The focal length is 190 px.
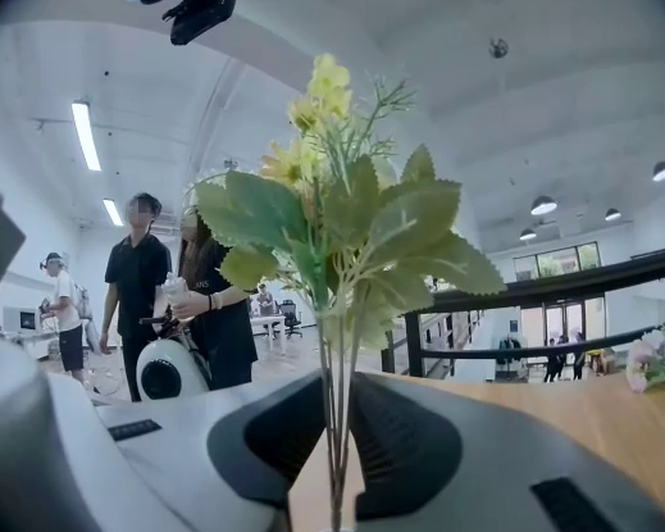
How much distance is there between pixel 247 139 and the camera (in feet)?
8.146

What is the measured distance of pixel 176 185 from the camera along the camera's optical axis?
2935 mm

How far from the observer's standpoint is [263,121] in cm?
221.6

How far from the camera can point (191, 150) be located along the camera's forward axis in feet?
7.342

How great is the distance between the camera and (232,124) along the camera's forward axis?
2151 mm

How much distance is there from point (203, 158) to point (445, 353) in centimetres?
364.2

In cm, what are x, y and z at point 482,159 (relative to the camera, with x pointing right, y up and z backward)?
(281.2, 205.7, -281.6)

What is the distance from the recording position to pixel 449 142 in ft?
8.544

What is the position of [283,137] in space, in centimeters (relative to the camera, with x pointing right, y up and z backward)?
(-74.9, 192.9, -259.0)

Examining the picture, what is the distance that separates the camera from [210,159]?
8.862 ft

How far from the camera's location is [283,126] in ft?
7.796

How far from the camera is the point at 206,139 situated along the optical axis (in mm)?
2136

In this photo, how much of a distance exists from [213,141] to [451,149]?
3837 millimetres

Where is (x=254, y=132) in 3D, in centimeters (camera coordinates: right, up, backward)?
(-114.1, 191.8, -239.2)

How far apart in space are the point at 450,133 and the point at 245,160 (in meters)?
3.390
